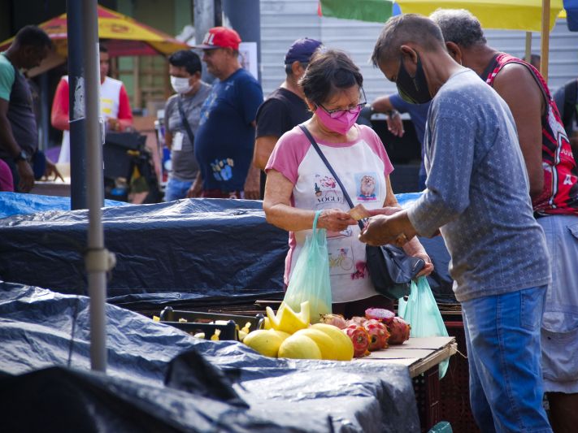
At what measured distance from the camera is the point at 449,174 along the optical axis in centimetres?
549

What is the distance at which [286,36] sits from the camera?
23133mm

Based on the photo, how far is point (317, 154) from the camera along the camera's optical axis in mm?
7425

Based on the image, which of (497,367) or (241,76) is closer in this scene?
(497,367)

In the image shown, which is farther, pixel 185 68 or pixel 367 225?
pixel 185 68

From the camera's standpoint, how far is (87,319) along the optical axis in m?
5.63

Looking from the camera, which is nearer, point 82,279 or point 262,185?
point 82,279

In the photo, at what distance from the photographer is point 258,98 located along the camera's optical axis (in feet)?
42.3

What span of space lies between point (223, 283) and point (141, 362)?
5.05 metres

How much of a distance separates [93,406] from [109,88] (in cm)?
1711

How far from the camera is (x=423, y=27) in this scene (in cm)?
591

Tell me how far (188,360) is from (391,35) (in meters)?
2.13

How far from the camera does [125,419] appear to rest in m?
3.57

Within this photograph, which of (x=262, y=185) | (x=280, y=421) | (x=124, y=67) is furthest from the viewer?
(x=124, y=67)

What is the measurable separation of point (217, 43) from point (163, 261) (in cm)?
356

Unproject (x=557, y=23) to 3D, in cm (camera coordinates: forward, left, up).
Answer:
(2341, -349, 251)

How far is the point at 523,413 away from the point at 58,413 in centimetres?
246

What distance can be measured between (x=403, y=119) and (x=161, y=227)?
13.4 meters

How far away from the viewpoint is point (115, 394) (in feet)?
11.8

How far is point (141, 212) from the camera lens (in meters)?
10.9

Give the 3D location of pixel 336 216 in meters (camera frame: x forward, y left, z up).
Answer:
(6.92, -0.18, 0.00)

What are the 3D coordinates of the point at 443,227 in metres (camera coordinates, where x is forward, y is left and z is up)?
(6.04, -0.52, -0.04)

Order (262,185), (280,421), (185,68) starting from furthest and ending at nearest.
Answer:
1. (185,68)
2. (262,185)
3. (280,421)
